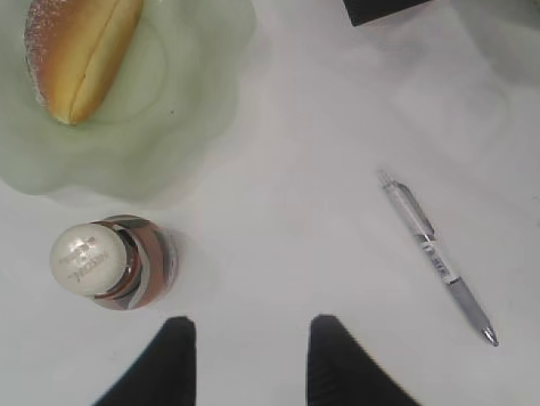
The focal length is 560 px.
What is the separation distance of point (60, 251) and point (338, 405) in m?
0.183

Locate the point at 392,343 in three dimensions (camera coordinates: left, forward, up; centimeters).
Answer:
(-8.8, 41.2, -10.2)

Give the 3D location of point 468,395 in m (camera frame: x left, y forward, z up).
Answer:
(-0.142, 0.411, -0.138)

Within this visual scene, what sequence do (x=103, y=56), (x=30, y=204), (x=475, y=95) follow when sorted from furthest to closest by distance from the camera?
(x=475, y=95), (x=30, y=204), (x=103, y=56)

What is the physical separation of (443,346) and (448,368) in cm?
1.6

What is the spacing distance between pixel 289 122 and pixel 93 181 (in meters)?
0.151

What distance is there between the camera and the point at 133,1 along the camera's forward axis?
0.392 m

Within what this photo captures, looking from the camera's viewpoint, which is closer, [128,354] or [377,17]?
[128,354]

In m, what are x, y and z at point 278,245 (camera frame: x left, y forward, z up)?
(-0.006, 0.415, -0.032)

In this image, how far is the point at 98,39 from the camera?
1.210 feet

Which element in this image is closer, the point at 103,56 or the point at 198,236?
the point at 103,56

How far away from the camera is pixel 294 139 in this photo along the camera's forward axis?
1.399ft

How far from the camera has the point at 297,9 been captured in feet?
1.445

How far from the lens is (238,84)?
42.7 centimetres

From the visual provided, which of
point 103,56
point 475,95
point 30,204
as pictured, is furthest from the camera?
point 475,95

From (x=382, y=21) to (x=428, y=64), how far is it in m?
0.049

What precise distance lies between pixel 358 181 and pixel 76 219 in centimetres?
21.1

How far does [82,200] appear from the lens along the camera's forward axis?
409 millimetres

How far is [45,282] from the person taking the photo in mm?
400

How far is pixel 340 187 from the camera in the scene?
0.424 meters

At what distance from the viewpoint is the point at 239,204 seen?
0.417 m

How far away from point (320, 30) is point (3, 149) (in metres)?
0.249
